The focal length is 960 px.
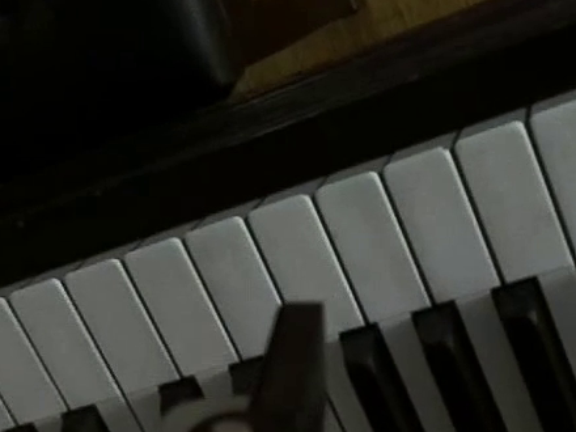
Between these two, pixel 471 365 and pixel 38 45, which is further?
pixel 38 45

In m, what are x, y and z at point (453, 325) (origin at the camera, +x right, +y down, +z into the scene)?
(0.052, 0.034, 0.296)

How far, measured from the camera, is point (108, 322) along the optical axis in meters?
0.336

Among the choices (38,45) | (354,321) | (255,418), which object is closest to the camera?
(255,418)

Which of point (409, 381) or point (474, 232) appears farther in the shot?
point (409, 381)

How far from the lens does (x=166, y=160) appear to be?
0.329 meters

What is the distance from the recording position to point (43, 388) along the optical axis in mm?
354

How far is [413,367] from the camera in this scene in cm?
30.9

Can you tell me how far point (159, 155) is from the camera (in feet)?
1.109

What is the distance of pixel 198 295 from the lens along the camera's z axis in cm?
32.2

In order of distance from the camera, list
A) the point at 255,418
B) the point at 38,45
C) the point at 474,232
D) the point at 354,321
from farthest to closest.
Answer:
the point at 38,45, the point at 354,321, the point at 474,232, the point at 255,418

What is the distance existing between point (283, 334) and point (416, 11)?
913 millimetres

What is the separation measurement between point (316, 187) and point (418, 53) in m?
0.058

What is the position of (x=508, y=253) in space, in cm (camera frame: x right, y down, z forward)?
(6.7, 1.1, 28.7)

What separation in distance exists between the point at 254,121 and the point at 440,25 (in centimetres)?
7.3

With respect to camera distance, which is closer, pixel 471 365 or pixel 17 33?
pixel 471 365

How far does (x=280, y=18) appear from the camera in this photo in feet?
2.461

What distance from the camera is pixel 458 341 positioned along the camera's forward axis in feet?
0.973

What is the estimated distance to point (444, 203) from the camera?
28.7 centimetres

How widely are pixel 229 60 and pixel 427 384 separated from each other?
347 mm

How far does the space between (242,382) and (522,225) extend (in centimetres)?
11.0

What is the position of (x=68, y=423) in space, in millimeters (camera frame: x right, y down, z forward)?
(-77, 74, 351)

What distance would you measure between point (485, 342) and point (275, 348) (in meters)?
0.175
